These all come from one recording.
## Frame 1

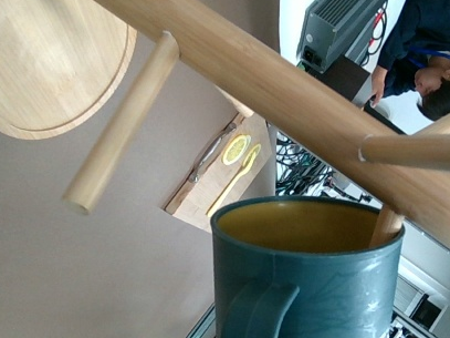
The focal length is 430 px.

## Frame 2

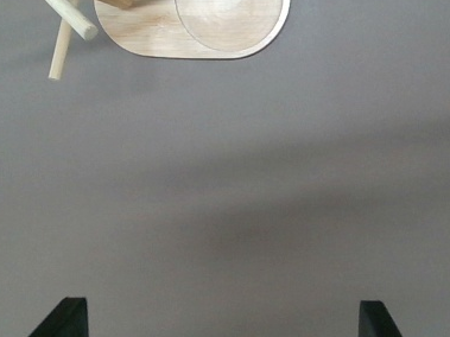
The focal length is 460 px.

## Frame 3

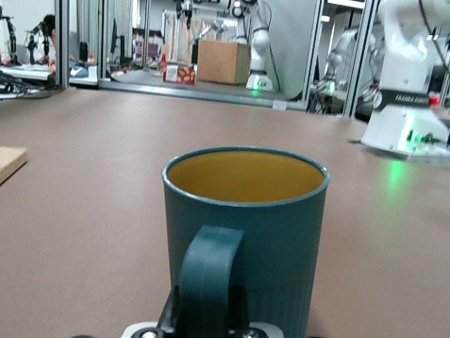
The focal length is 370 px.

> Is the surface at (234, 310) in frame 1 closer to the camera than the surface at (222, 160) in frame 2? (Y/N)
Y
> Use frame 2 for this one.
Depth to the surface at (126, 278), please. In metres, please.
0.592 metres
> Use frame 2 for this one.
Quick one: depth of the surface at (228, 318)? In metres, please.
0.592 metres
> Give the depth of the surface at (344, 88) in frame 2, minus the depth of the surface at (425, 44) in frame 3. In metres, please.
-0.272 metres
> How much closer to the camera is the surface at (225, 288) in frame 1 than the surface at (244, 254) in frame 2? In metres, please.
0.423 metres
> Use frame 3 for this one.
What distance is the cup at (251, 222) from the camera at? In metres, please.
0.133 metres
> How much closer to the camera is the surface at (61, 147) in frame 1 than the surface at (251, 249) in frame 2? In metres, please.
0.170 metres
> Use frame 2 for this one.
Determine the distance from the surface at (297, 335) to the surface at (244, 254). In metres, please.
0.125 metres
